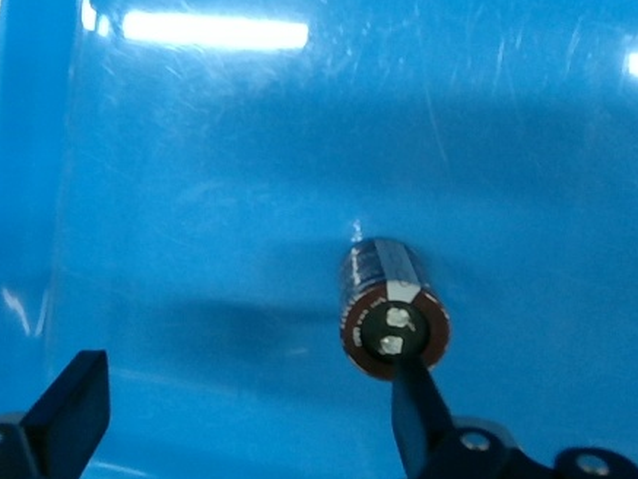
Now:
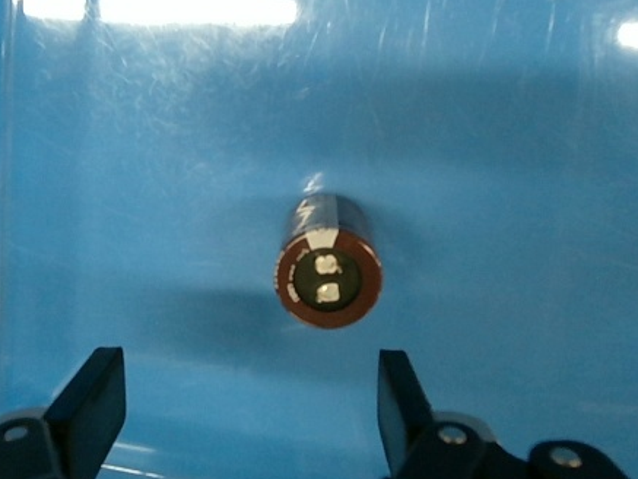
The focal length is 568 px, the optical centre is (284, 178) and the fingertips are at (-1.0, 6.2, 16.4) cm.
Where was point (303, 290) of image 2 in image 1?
[367, 337]
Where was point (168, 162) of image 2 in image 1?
[231, 193]
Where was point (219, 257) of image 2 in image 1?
[276, 290]
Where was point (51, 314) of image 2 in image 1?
[101, 339]
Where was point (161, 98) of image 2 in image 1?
[228, 128]
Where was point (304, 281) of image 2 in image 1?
[371, 328]
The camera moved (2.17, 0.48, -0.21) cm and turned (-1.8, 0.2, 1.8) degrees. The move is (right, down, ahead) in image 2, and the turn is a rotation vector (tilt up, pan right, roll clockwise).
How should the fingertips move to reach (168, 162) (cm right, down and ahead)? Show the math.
Match in image 1: (231, 193)
Lens distortion: small
Corrected for the turn = (231, 193) rotated by (1.8, -0.2, -1.8) degrees = (229, 177)
Disparity in x = 229 - 168 = 61 px
Pixels from centre = 229 - 284 = -55 px
Depth = (focal length · move right - pixels from centre · move ahead) / disparity = (568 · 2.17 - (-55) · (-0.21)) / 61 = (1232.56 - 11.55) / 61 = 1221.01 / 61 = 20.0 cm
Right of the camera = (x - centre x) · depth / focal length = (168 - 284) · 20.0 / 568 = -4.1 cm
Down from the camera = (y - centre y) · depth / focal length = (162 - 178) · 20.0 / 568 = -0.6 cm
Offset = (right, down, depth) - fingertips = (-4.1, -0.6, 20.0) - (-1.0, 6.2, 16.4) = (-3.1, -6.8, 3.6) cm
Would the fingertips close on that exact spot? no
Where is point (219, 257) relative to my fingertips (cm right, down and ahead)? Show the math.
Match in image 1: (276, 290)
Lens distortion: small
Corrected for the turn = (276, 290) rotated by (1.8, -0.2, -1.8) degrees = (277, 272)
Disparity in x = 277 - 219 = 58 px
Pixels from centre = 277 - 284 = -7 px
Depth = (focal length · move right - pixels from centre · move ahead) / disparity = (568 · 2.17 - (-7) · (-0.21)) / 58 = (1232.56 - 1.47) / 58 = 1231.09 / 58 = 21.2 cm
Right of the camera = (x - centre x) · depth / focal length = (219 - 284) · 21.2 / 568 = -2.4 cm
Down from the camera = (y - centre y) · depth / focal length = (257 - 178) · 21.2 / 568 = 2.9 cm
Offset = (right, down, depth) - fingertips = (-2.4, 2.9, 21.2) - (-1.0, 6.2, 16.4) = (-1.4, -3.3, 4.8) cm
Would the fingertips close on that exact spot? no
